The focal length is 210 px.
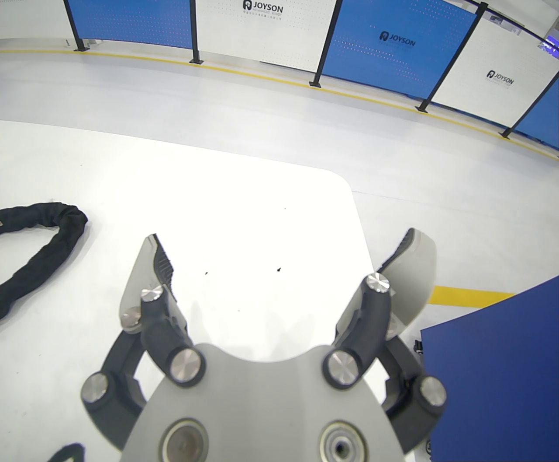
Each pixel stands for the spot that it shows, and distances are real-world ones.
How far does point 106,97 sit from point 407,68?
307.5 cm

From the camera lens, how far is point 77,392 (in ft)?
0.574

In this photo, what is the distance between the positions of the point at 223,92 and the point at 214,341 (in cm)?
225.6

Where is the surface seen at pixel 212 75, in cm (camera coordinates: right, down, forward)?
(-57.6, -159.9, 217.3)

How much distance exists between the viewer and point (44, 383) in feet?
0.568

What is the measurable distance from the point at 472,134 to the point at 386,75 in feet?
4.296

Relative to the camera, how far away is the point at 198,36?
217.1 cm

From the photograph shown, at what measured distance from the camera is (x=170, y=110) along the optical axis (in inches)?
65.34

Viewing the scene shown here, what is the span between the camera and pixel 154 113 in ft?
5.254

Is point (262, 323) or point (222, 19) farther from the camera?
point (222, 19)

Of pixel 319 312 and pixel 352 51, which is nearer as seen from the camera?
pixel 319 312

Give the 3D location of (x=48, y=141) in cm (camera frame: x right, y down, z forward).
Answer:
(-40.0, -15.6, 36.5)

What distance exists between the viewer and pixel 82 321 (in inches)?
8.26

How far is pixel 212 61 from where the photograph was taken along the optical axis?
2.361 metres

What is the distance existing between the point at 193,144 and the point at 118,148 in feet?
3.814

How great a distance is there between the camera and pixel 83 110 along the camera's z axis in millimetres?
1532

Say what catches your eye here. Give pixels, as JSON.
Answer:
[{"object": "chain", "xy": [53, 251]}]

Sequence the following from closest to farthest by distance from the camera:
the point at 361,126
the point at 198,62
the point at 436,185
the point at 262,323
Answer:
the point at 262,323
the point at 436,185
the point at 361,126
the point at 198,62
